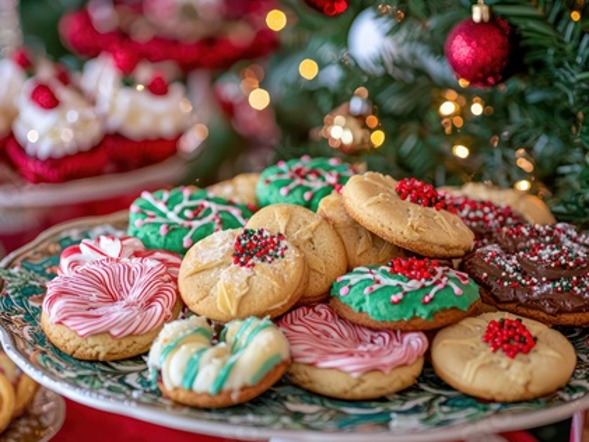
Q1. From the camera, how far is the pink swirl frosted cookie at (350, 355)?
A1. ~60.3 cm.

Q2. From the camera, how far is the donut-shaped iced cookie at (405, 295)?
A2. ~61.8 cm.

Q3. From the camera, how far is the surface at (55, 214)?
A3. ~103.0 cm.

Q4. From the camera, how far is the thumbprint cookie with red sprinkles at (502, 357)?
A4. ~60.3 cm.

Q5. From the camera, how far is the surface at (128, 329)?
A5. ~62.5 cm.

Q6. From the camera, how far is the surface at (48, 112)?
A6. ~101.4 cm.

